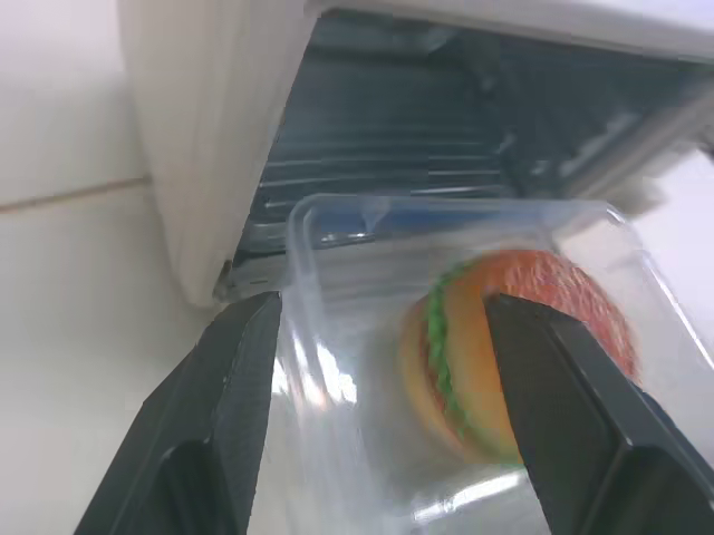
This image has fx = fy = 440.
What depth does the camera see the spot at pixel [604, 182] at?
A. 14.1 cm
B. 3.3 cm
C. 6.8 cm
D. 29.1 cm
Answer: D
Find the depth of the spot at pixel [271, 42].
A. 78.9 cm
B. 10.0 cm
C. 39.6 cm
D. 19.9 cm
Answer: B
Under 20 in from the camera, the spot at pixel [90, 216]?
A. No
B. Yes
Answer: B
